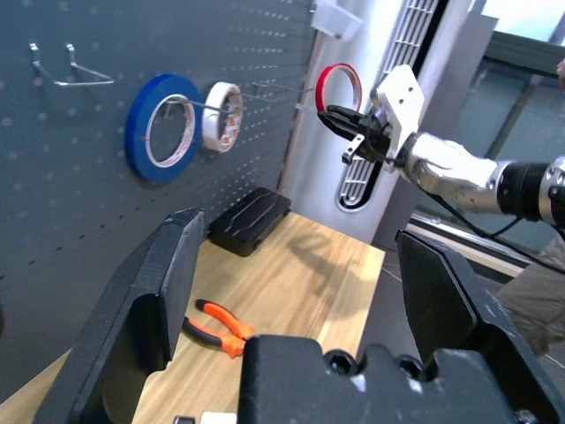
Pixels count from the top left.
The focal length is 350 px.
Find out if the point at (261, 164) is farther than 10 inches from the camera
Yes
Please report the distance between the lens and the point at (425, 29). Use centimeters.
82.5 centimeters
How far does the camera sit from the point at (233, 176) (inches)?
22.4 inches
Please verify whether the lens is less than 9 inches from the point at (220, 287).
No
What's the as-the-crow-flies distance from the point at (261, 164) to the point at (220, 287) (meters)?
0.265 meters
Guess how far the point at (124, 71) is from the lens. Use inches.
12.1 inches
